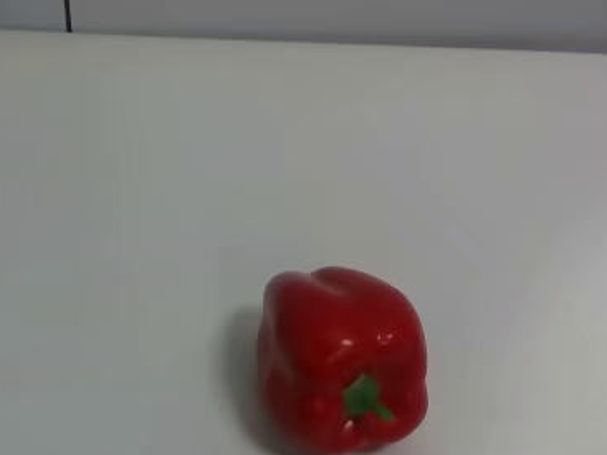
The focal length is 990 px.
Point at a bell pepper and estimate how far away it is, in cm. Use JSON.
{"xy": [341, 336], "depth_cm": 42.2}
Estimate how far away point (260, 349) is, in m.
0.47
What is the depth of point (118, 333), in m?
0.51
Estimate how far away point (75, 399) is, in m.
0.48
